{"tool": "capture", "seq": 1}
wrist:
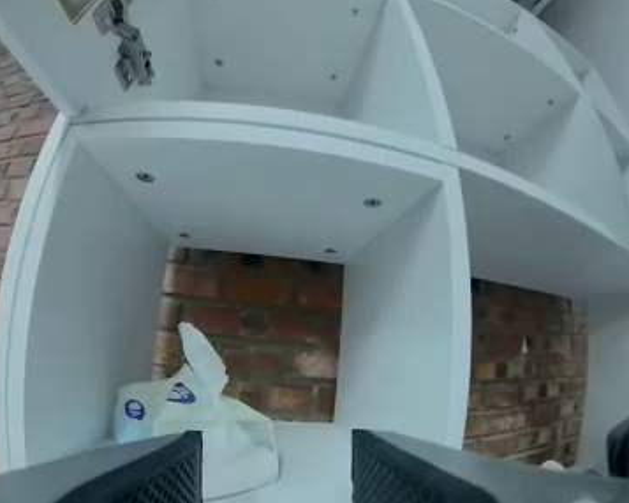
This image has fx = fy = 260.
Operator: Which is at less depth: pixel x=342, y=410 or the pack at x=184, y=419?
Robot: the pack at x=184, y=419
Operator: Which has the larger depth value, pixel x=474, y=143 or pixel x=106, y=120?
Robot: pixel x=474, y=143
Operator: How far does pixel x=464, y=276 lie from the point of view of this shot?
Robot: 16.4 cm
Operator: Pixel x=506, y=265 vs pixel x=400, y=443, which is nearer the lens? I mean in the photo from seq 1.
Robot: pixel x=400, y=443
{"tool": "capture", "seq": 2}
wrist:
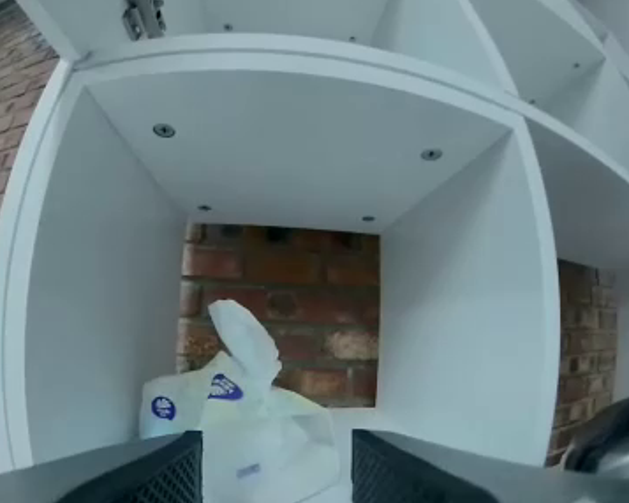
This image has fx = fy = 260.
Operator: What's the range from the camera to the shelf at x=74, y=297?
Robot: 11.2 cm
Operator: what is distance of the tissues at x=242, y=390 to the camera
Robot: 13.0 cm
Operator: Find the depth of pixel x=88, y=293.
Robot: 12.6 cm
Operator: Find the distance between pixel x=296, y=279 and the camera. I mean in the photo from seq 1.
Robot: 45.3 cm
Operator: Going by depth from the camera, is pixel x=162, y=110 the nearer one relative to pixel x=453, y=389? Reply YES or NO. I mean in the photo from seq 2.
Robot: YES
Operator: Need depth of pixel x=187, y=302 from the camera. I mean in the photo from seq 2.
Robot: 37.2 cm
